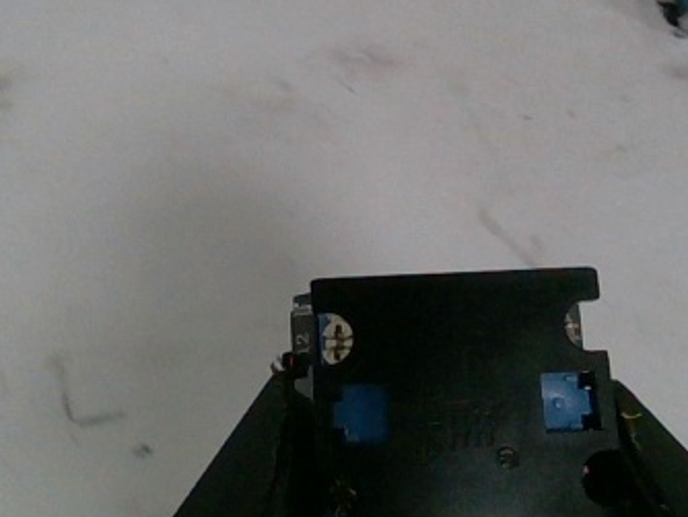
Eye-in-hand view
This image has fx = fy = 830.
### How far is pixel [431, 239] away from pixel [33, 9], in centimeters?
Somewhere around 21.4 cm.

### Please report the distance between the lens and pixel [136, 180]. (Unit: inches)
Estimated at 13.7 in.

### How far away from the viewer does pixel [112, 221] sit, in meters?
0.336 m or so.

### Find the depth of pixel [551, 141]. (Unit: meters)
About 0.395 m from the camera.

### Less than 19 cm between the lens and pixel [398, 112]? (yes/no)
no

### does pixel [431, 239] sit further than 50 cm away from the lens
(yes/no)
no

